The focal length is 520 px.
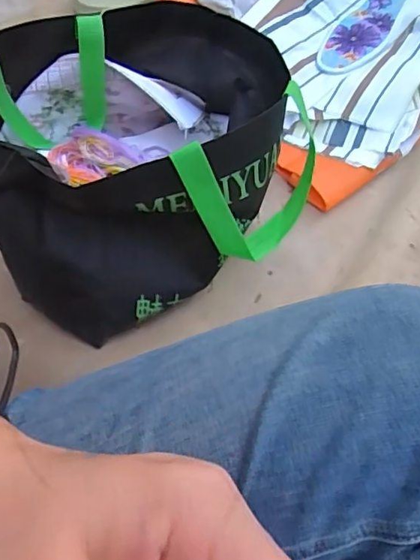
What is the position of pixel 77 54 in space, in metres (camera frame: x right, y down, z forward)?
(-0.124, -0.212, 0.475)

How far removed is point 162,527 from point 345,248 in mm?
491

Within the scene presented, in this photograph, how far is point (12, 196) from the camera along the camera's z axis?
44.4 centimetres

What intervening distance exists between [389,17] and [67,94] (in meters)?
0.448

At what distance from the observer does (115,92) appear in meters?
0.516

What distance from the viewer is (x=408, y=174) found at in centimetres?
71.1

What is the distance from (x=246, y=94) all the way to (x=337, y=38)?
0.253 m

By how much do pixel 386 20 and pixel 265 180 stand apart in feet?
1.241

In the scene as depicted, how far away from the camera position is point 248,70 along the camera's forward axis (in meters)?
0.507

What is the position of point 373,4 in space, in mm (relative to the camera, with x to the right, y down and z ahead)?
(221, -374, 686)

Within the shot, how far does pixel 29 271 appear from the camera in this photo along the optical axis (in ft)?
1.592

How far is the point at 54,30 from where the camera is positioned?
451 millimetres

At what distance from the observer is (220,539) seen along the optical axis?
0.139m

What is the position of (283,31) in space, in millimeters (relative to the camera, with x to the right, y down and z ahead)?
(98, -331, 674)

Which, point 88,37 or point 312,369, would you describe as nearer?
point 312,369

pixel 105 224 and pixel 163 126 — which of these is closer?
pixel 105 224

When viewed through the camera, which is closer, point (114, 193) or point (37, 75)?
point (114, 193)

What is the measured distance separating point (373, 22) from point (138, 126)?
0.358 m

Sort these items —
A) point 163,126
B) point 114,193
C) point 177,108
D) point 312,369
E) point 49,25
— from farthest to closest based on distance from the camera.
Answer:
point 163,126
point 177,108
point 49,25
point 114,193
point 312,369

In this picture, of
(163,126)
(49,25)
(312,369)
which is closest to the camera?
(312,369)

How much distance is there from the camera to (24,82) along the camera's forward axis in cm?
49.1

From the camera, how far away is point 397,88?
2.031ft

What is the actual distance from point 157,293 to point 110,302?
0.046m
